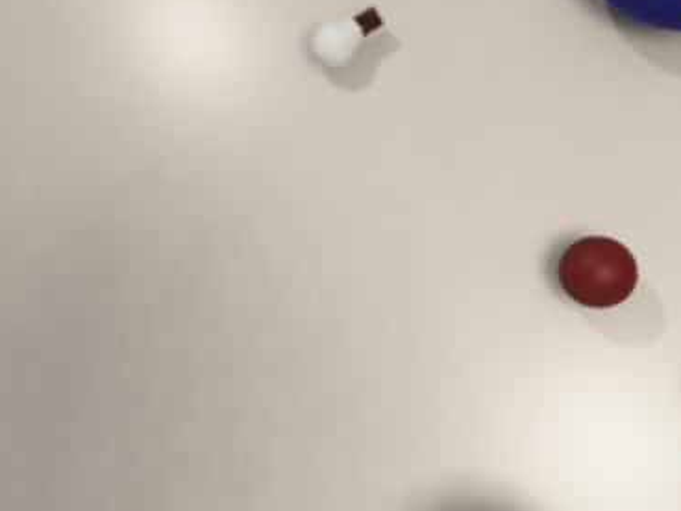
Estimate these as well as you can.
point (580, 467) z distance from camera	41.0 cm
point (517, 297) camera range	43.1 cm
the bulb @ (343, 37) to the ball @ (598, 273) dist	22.1 cm
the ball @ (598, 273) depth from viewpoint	38.5 cm
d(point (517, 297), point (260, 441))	19.0 cm
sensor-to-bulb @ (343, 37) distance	44.7 cm
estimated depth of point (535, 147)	44.4 cm
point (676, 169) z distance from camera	42.8 cm
